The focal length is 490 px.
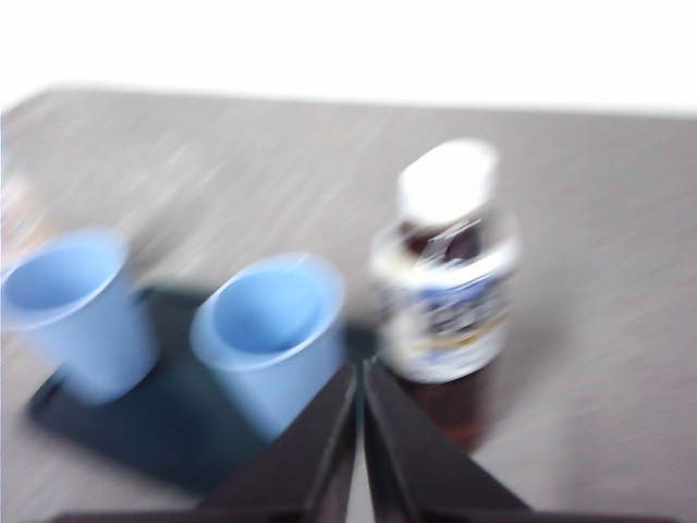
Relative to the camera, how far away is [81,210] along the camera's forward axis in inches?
23.50

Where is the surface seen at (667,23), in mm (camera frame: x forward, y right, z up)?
(544, 344, 263)

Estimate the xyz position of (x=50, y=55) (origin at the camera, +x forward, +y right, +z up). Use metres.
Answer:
(0.865, -0.539, 0.361)

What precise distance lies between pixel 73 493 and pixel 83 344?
0.337ft

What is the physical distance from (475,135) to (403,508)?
587mm

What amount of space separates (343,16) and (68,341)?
0.532 metres

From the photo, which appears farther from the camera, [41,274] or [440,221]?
[41,274]

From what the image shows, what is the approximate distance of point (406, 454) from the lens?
80 mm

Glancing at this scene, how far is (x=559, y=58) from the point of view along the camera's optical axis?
60.7 centimetres

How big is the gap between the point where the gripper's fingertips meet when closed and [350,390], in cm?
1.9

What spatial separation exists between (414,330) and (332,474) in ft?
0.517

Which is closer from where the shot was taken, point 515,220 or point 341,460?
point 341,460

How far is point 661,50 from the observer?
0.565 m

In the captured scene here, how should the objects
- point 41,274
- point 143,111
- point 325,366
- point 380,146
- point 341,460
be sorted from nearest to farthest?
point 341,460 → point 325,366 → point 41,274 → point 380,146 → point 143,111

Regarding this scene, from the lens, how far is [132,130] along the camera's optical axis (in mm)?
734

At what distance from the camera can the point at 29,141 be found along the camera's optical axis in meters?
0.750

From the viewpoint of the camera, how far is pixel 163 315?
44.8 centimetres

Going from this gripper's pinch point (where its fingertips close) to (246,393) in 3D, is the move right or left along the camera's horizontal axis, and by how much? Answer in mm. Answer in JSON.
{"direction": "left", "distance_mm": 68}

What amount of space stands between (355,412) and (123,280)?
29.5 cm

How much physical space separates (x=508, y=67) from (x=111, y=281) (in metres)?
0.537

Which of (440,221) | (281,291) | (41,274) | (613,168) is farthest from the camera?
(613,168)

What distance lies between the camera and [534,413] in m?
0.341

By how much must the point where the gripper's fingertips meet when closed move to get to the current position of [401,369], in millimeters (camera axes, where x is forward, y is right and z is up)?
(147, 23, -31)

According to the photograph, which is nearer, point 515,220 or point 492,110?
point 515,220

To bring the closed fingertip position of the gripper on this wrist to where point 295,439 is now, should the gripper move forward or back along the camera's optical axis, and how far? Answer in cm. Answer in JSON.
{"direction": "back", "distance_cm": 3.9}

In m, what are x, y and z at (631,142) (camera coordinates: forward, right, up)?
(0.561, 0.311, 0.134)

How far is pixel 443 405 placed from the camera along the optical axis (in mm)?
278
